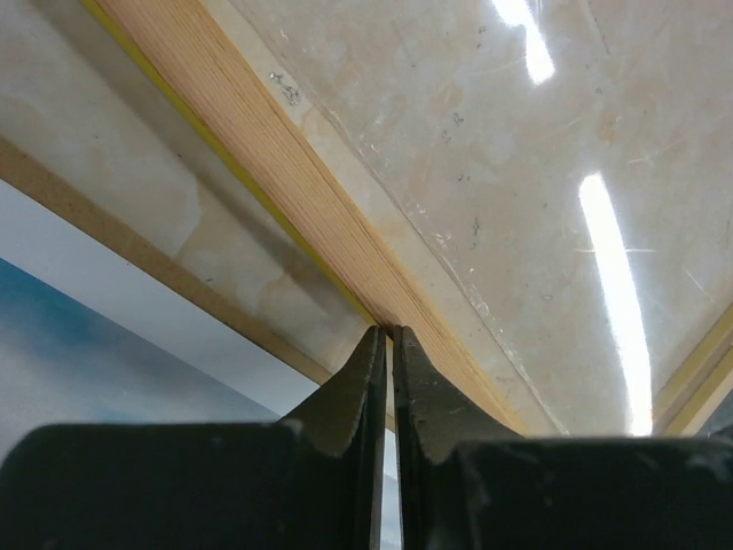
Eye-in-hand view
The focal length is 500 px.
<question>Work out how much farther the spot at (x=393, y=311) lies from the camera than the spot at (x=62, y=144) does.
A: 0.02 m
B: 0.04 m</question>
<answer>B</answer>
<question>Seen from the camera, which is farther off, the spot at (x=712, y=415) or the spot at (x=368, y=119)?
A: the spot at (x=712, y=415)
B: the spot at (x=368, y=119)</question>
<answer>A</answer>
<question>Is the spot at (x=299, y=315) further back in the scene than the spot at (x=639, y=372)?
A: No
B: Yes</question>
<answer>A</answer>
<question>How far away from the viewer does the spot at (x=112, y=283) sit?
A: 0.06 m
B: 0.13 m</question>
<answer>B</answer>
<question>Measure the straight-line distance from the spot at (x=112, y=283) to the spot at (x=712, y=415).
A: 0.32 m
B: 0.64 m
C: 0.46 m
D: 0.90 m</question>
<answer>A</answer>
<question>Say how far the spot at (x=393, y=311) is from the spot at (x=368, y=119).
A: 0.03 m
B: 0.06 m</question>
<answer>B</answer>
